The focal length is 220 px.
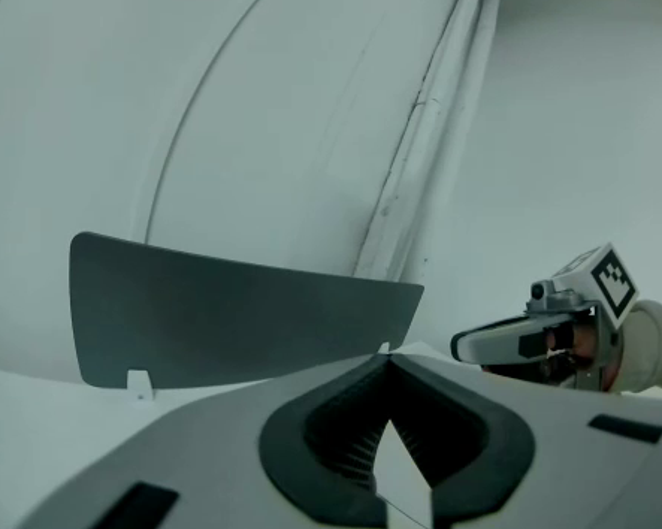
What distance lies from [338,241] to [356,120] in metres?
0.328

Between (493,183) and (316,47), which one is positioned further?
(493,183)

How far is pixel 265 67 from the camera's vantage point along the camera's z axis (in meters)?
0.358

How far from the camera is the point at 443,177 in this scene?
0.700 meters

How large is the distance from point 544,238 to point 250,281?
0.896 m

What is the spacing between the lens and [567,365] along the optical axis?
12.5 centimetres

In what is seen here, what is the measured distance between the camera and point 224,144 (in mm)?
384

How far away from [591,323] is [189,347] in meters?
0.515

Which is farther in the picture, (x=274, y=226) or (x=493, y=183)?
(x=493, y=183)

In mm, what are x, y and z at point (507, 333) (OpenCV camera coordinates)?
(128, 56, 132)

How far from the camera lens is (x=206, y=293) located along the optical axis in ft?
1.107

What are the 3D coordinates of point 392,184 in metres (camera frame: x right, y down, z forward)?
(0.174, -0.236, 0.617)

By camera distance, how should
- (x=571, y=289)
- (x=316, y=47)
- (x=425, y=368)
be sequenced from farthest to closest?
(x=316, y=47)
(x=571, y=289)
(x=425, y=368)

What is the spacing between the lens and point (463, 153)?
2.420 ft

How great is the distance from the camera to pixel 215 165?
0.390m

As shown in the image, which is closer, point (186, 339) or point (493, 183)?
point (186, 339)

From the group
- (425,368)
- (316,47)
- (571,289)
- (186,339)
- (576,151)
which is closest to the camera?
(425,368)

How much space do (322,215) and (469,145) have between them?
0.705 m

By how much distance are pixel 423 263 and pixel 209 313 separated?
24.89 inches

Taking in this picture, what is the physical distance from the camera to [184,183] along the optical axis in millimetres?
371

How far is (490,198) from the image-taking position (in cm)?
68.1

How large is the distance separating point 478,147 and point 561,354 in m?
0.904

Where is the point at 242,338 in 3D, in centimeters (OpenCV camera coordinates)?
(-16.0, 13.1, 40.1)
